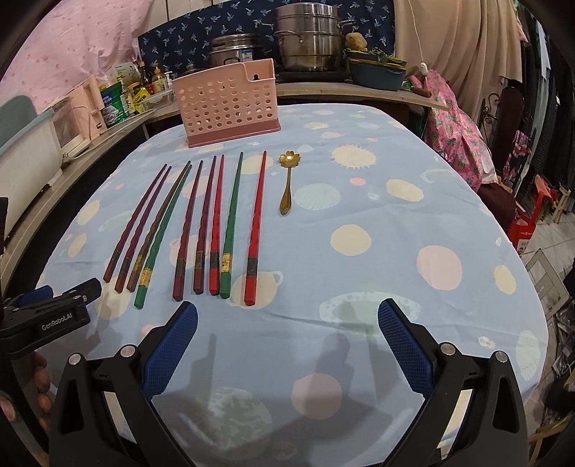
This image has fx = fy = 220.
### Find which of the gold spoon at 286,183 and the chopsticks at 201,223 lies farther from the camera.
gold spoon

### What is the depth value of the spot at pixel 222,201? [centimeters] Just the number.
24.1

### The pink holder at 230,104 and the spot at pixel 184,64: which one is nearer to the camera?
pink holder at 230,104

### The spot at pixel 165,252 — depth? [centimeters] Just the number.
19.6

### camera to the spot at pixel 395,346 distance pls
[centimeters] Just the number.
8.8

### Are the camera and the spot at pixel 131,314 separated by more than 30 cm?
no

